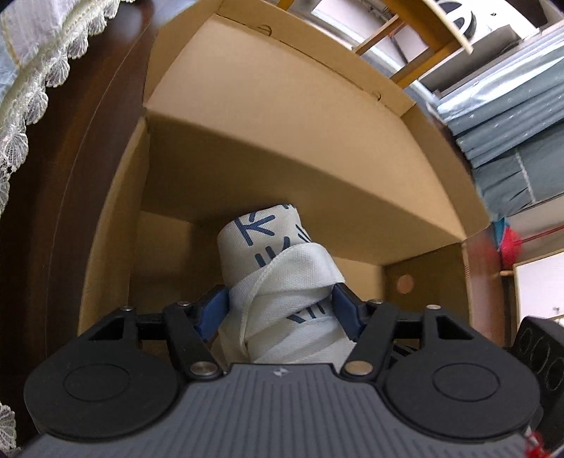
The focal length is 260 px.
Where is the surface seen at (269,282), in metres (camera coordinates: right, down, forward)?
(-0.008, 0.027, 0.136)

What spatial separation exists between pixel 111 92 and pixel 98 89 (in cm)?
3.0

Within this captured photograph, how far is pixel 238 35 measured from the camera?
20.2 cm

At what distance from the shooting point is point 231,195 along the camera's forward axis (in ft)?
0.559

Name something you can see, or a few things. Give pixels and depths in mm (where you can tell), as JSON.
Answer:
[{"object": "lace cloth", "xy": [32, 78]}, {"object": "open cardboard box", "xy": [282, 176], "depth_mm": 153}, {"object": "shopping bag", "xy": [279, 282], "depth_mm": 136}]

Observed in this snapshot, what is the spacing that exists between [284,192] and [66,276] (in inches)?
13.11

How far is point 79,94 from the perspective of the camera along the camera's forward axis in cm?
33.5

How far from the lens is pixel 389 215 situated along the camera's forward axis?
0.636 ft

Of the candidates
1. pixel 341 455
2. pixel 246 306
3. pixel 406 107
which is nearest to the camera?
pixel 341 455

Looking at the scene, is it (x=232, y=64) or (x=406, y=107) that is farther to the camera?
(x=406, y=107)

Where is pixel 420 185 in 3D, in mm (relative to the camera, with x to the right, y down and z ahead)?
(137, -47, 240)

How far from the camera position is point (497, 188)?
121.7cm

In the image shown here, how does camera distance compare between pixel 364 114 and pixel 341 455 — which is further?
pixel 364 114

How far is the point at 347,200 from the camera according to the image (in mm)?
176

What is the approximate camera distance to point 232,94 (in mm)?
144

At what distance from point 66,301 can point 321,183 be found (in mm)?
362

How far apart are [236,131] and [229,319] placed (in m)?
0.102

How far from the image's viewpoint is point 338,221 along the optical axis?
0.205 metres
